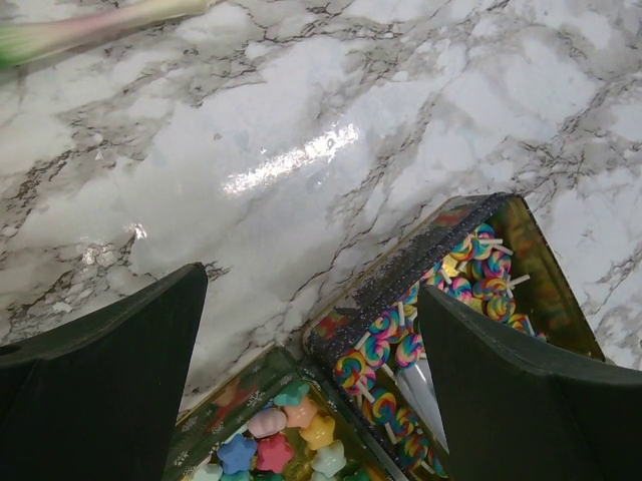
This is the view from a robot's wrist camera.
**Question:** what depth is pixel (x=185, y=143) at
Give it in centimeters.
**Answer:** approx. 23.1 centimetres

**Question:** How far does pixel (x=245, y=252) lie from the point of view of this shot? Give it in centimeters.
**Answer:** approx. 24.8 centimetres

**Question:** camera to pixel (x=598, y=249) distance pls
Give it in centimeters.
**Answer:** approx. 36.6 centimetres

**Question:** What depth does the camera see pixel (x=460, y=52) at? Give it in centimeters.
**Answer:** approx. 29.7 centimetres

**Question:** Is the distance from the camera to pixel (x=136, y=362) greater than the distance to pixel (x=386, y=90)? (yes/no)
**Answer:** no

**Question:** From the camera, how far is pixel (x=234, y=37)? Give it in centimeters.
**Answer:** approx. 23.7 centimetres

